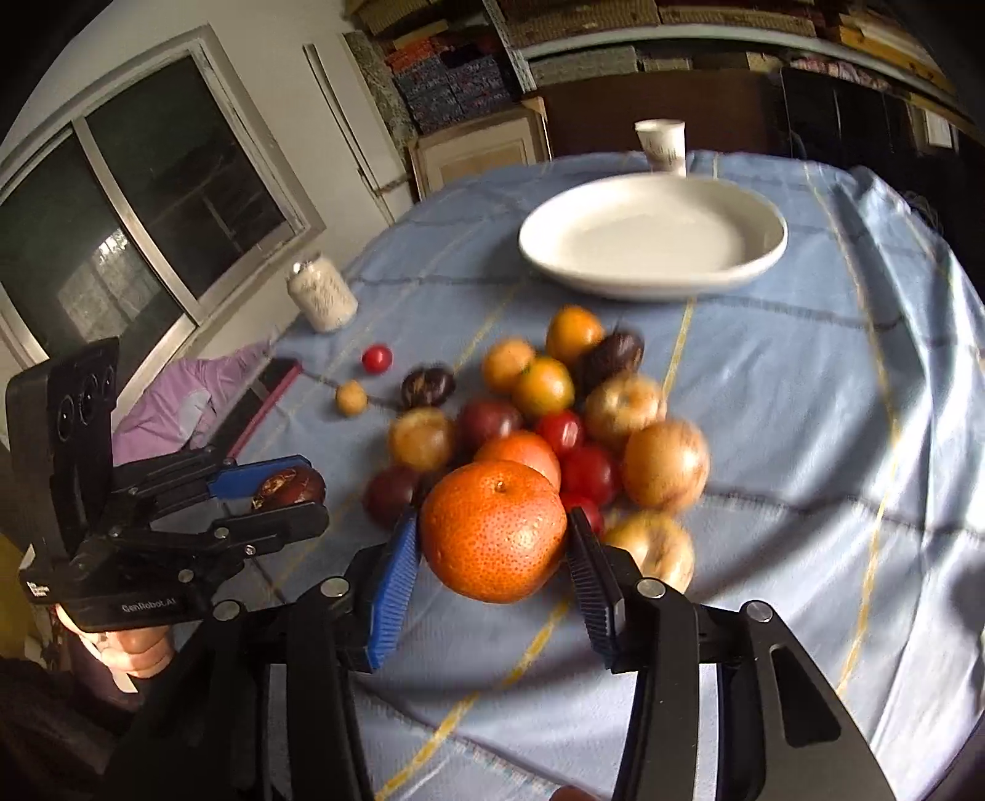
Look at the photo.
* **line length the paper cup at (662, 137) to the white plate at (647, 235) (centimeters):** 21.1
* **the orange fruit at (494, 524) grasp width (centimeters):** 4.4
